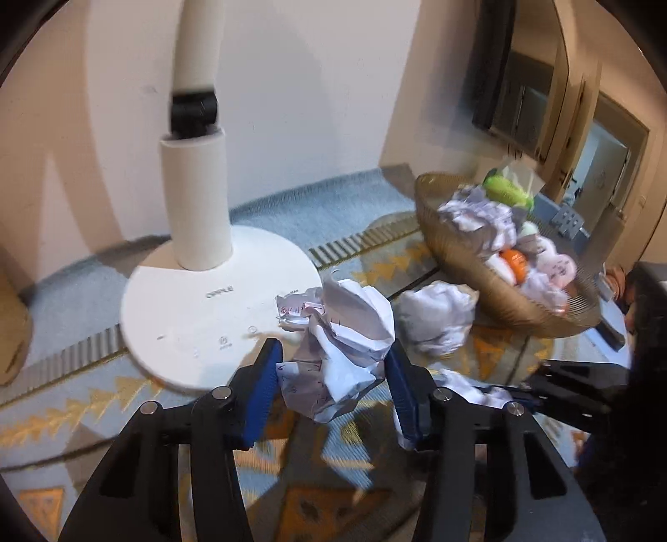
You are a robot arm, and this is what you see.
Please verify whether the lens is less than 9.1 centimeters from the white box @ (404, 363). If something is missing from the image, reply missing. missing
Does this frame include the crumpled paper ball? yes
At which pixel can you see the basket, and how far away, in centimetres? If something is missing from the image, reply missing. (512, 308), 15.4 centimeters
